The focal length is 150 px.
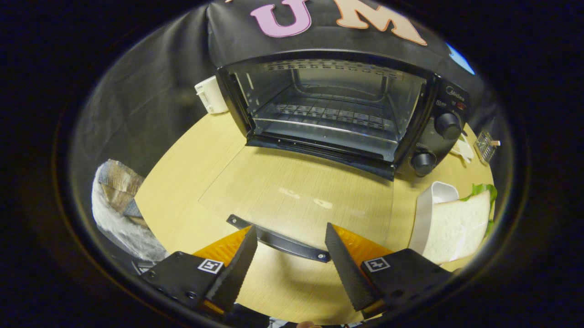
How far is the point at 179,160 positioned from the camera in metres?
0.34

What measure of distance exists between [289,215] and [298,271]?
0.10 m

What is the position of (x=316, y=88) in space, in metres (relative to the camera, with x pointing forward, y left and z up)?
(0.364, -0.061, 0.267)

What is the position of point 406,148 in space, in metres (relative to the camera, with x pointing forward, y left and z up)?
(0.157, -0.147, 0.033)

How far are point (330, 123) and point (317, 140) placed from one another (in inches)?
3.16

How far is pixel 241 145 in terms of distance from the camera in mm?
314

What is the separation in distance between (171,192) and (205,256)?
0.32m

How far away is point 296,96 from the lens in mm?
371

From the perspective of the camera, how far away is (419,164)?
14.3 cm

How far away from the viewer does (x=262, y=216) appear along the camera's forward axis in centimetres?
21.5

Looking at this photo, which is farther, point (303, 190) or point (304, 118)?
point (304, 118)

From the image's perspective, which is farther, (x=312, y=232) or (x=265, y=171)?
(x=265, y=171)

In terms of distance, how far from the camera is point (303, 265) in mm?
162

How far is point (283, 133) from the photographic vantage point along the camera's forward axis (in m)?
0.28

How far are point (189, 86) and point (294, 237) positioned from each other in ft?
2.81

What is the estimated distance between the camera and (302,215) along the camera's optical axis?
207 mm

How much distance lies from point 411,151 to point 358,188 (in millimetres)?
104

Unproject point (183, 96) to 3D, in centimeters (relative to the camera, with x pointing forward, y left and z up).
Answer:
(49.1, 55.4, 41.4)

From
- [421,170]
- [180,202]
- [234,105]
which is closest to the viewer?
[421,170]

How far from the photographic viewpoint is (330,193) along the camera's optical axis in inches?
8.61

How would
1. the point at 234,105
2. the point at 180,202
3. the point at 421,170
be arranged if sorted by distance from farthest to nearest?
the point at 180,202, the point at 234,105, the point at 421,170

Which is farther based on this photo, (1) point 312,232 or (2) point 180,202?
(2) point 180,202

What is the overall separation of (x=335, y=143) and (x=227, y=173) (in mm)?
212
